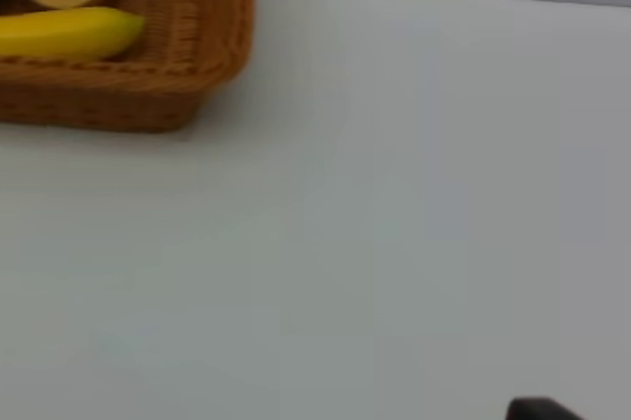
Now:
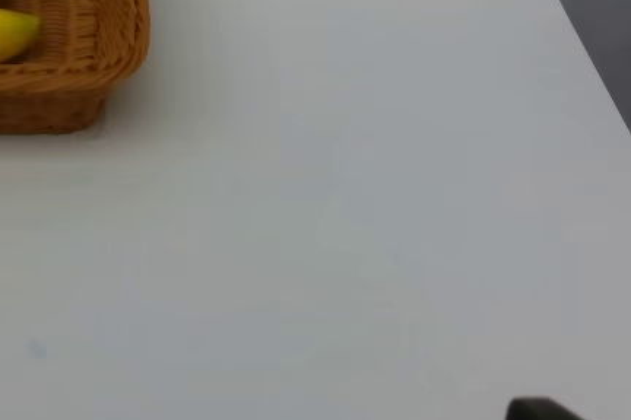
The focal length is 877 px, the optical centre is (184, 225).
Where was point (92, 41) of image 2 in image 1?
[193, 45]
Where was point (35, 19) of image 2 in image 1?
[141, 19]
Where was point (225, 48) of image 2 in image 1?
[328, 62]
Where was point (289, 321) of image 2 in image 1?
[366, 346]
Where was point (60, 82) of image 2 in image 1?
[158, 83]
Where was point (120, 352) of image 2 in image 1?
[191, 357]
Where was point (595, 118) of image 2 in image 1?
out of view
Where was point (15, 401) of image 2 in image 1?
[83, 394]
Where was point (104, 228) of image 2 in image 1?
[187, 232]
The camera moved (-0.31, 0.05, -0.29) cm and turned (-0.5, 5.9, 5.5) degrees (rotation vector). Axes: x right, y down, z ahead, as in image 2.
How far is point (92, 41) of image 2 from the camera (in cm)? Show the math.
In image 1: (193, 45)
Lens distortion: small
With the camera's turn undone = (193, 45) rotated by (0.5, -5.9, -5.5) degrees = (85, 40)
Disparity in x = 85 − 92 = -7 px, too small to triangulate
Depth ≈ 59.3 cm
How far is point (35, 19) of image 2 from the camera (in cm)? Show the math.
In image 1: (141, 19)
Lens distortion: small
With the camera's turn undone = (141, 19) rotated by (0.5, -5.9, -5.5) degrees = (29, 18)
Disparity in x = 29 − 35 = -6 px, too small to triangulate
Depth ≈ 57.0 cm
